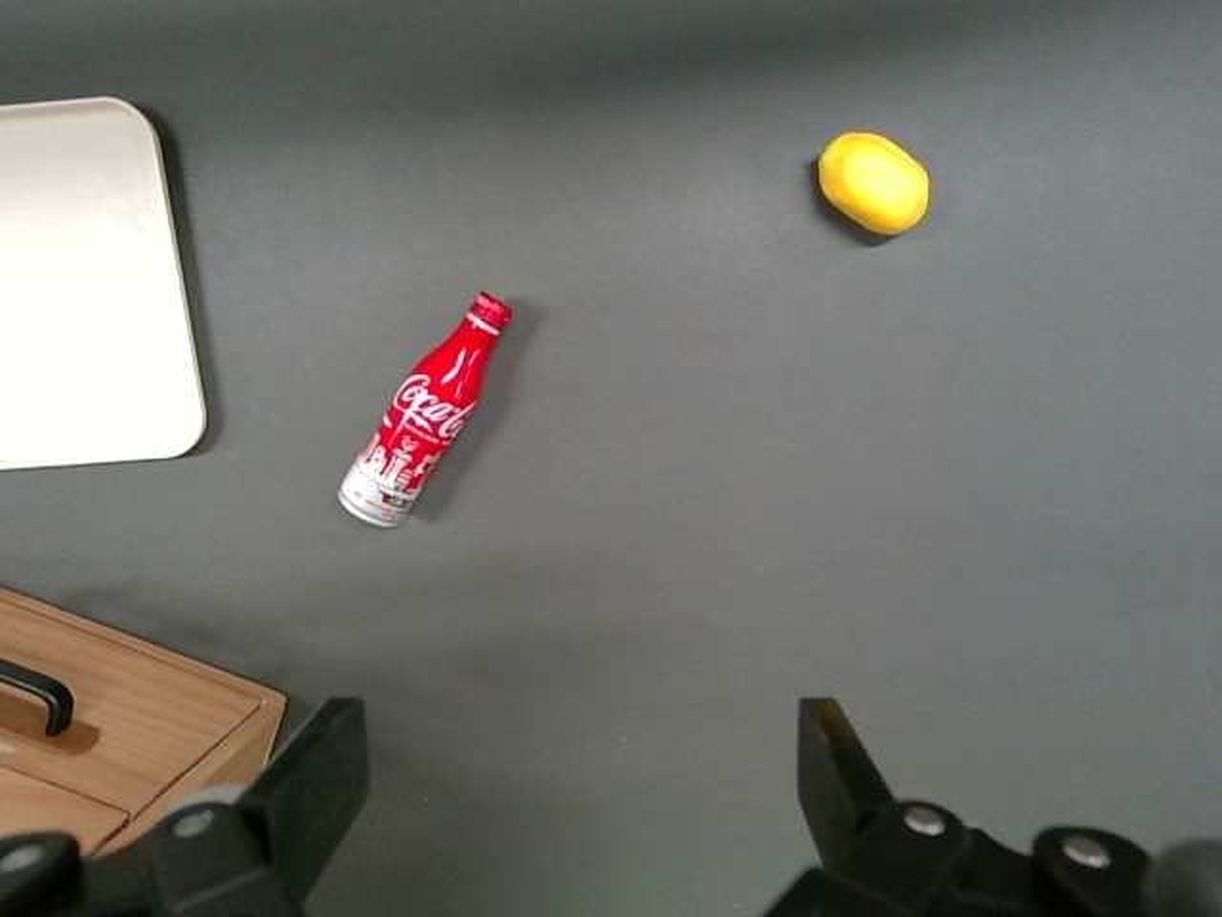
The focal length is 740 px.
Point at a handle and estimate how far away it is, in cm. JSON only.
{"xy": [52, 692], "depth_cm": 48.5}
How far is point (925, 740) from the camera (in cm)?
60.9
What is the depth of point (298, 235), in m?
0.56
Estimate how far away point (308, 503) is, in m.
0.59
